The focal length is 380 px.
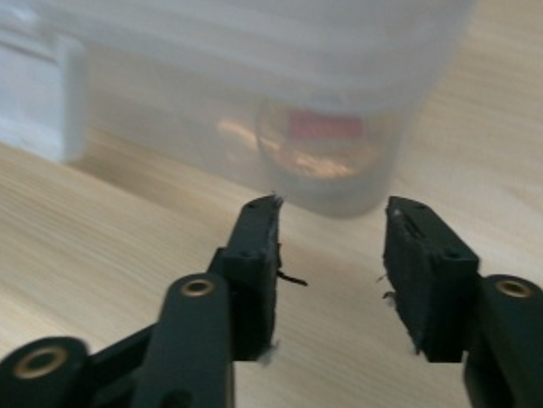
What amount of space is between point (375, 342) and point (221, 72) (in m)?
0.18

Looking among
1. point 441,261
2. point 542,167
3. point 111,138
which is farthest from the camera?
point 111,138

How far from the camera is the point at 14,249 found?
8.09 inches

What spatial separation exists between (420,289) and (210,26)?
24.6 centimetres

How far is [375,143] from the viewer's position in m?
0.21

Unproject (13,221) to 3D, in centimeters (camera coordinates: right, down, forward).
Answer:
(-13.9, 0.9, 21.4)

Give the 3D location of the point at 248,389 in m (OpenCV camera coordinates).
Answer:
(-0.009, 0.079, 0.161)

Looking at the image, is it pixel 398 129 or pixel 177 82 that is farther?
pixel 177 82

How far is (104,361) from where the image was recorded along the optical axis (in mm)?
65

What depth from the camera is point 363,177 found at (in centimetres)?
19.8

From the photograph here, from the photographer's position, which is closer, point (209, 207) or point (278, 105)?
point (209, 207)

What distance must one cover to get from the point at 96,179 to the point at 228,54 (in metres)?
0.11

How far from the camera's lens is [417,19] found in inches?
9.66

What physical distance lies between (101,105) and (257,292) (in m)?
0.21

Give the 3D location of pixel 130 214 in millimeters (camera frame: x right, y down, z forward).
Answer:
(-74, 6, 205)

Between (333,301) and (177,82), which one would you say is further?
(177,82)

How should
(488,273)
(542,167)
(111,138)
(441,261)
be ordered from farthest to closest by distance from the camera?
(111,138) → (542,167) → (488,273) → (441,261)

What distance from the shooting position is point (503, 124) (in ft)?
0.66

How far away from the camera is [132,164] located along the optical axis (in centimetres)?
22.0

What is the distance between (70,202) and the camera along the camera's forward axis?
21.4 centimetres

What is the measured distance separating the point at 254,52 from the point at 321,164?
0.10 metres

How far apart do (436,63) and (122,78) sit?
201mm

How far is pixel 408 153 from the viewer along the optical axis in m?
0.20
